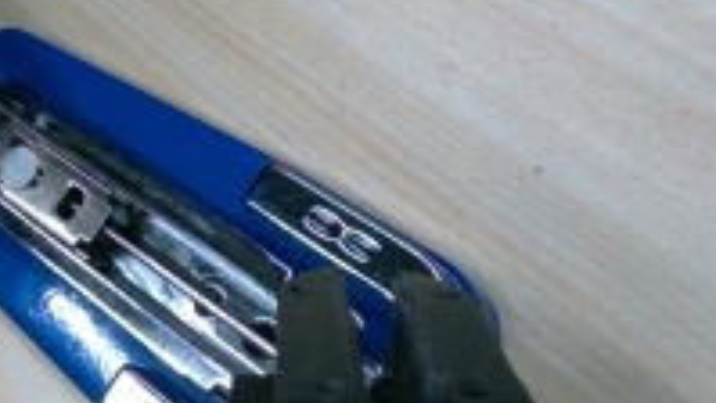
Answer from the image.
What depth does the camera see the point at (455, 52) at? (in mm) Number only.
160
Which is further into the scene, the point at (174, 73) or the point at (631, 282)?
point at (174, 73)
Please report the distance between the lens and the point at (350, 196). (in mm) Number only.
154
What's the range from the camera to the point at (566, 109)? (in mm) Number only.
150
